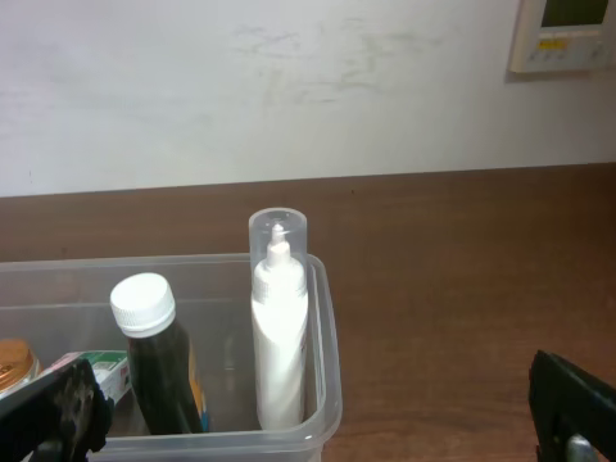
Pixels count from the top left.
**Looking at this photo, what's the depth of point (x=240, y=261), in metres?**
0.264 metres

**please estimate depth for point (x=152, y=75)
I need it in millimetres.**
544 millimetres

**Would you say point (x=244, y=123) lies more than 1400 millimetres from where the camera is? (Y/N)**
N

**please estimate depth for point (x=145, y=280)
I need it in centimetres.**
20.5 centimetres

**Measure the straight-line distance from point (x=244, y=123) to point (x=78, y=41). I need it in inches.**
9.1 inches

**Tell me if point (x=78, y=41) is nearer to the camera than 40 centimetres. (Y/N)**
N

